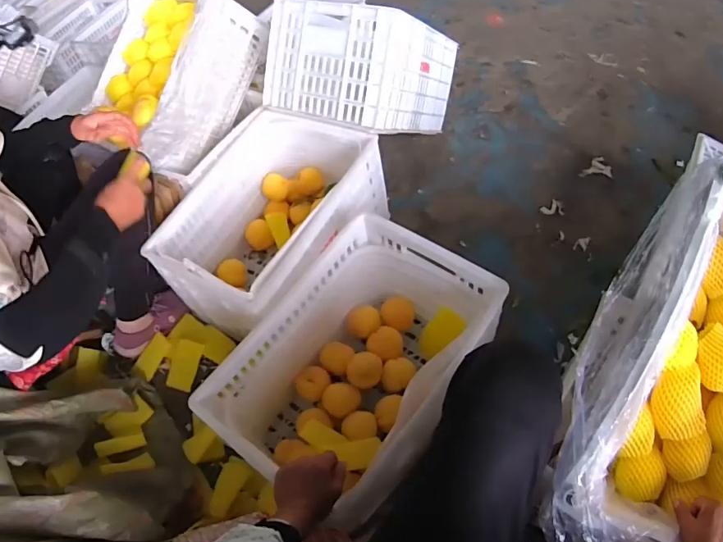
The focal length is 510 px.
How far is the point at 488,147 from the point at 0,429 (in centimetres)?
129.1

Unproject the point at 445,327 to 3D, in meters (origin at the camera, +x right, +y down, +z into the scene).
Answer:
(0.156, 0.102, 0.920)

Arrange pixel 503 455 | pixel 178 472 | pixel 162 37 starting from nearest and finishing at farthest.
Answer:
pixel 503 455
pixel 178 472
pixel 162 37

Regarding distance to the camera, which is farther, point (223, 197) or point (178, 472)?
point (223, 197)

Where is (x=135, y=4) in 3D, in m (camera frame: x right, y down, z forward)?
(-0.527, -0.667, 1.029)

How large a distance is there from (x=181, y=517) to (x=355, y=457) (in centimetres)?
35.3

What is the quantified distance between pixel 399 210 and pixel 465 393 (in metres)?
0.718

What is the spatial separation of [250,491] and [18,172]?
132.7cm

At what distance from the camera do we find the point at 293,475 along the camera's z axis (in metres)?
0.627

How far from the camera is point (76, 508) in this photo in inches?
25.73

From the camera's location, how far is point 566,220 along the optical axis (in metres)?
1.088

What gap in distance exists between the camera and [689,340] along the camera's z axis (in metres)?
0.566

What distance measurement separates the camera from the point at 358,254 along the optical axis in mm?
920

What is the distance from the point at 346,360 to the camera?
93.7 centimetres

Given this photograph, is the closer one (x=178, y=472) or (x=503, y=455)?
(x=503, y=455)

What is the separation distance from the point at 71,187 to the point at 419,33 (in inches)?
34.33

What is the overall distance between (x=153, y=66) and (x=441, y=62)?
0.684 metres

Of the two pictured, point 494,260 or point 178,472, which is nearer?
point 178,472

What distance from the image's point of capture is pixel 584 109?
1221 mm

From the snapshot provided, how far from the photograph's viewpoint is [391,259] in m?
0.917

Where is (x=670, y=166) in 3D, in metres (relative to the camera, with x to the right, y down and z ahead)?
(0.789, -0.241, 1.072)

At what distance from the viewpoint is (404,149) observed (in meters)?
1.296

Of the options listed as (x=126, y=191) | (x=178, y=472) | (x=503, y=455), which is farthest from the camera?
(x=178, y=472)
